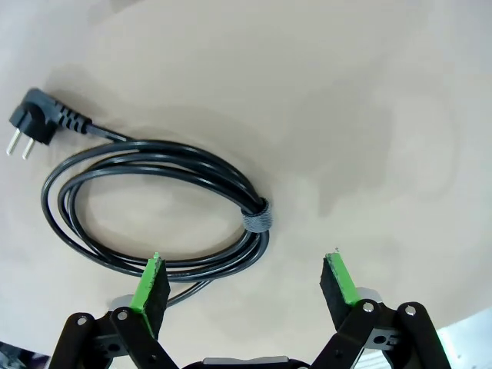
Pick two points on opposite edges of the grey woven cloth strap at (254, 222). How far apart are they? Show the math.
Actual span ≈ 1.9 cm
Edges: (245, 229), (271, 210)
Span in the image = √((271 - 245)² + (229 - 210)²) = 32 px
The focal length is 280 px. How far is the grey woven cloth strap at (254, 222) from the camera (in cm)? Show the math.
Distance from the camera = focal length · actual span / span in the image = 280 · 1.9 / 32 = 16.6 cm
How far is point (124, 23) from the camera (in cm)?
13.6
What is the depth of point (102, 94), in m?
0.153
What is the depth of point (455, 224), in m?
0.178
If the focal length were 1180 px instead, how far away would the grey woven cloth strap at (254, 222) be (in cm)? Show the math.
Distance from the camera = focal length · actual span / span in the image = 1180 · 1.9 / 32 = 70.1 cm
